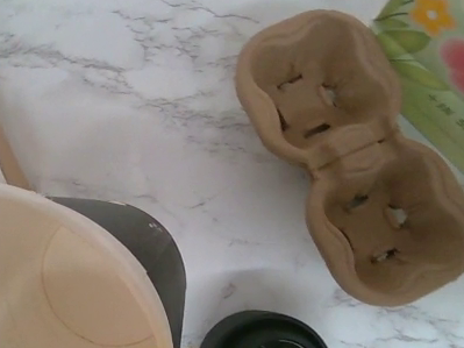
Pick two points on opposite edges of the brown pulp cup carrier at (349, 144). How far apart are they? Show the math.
Real size ≈ 21.3 cm
Opposite edges: (284, 21), (428, 291)
Size in pixels = √((428 - 284)² + (291 - 21)²) = 306 px
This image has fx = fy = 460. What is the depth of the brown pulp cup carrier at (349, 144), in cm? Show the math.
Depth = focal length × real size / size in pixels = 460 × 21.3 / 306 = 32.0 cm
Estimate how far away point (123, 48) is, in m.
0.380
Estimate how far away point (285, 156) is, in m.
0.316
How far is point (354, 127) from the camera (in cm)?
31.5
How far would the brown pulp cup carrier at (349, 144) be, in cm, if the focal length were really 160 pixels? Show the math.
Depth = focal length × real size / size in pixels = 160 × 21.3 / 306 = 11.1 cm
